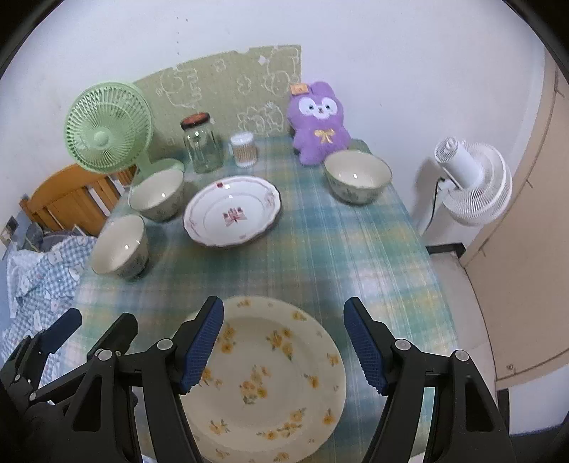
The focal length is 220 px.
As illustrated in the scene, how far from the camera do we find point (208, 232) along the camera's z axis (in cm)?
37.2

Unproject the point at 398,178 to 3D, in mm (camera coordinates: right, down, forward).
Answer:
(424, -238, 699)

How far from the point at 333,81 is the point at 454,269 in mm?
1278

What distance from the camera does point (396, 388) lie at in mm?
52

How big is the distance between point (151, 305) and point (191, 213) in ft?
0.587

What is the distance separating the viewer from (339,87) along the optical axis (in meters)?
0.456

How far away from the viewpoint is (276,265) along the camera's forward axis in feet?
1.086

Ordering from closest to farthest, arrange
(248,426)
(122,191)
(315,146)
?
(248,426), (315,146), (122,191)

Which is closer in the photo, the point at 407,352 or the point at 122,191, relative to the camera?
the point at 407,352

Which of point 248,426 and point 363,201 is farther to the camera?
point 363,201

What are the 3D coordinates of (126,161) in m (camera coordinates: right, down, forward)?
(-0.342, -0.180, 0.363)

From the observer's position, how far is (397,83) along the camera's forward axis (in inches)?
16.72

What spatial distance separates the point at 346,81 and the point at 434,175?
506 millimetres

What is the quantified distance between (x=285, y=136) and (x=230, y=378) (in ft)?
1.920

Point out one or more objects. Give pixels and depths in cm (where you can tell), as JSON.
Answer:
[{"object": "white fan", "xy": [473, 182]}, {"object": "yellow-flower plate", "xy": [262, 385], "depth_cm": 21.5}]

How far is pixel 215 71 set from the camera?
15.94 inches

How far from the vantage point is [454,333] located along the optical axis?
0.757 ft

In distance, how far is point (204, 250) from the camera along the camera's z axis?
358mm
